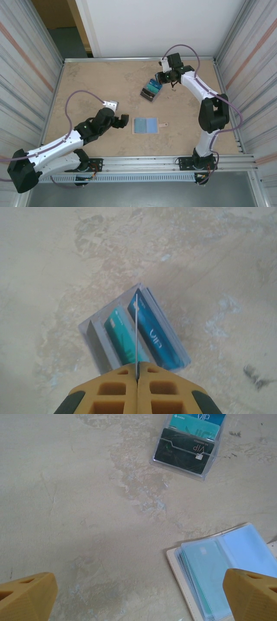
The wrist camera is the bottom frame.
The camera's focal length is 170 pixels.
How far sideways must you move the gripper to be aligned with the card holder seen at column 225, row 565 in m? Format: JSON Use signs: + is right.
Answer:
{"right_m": 0.122}
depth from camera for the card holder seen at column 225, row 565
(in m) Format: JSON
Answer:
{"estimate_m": 0.234}
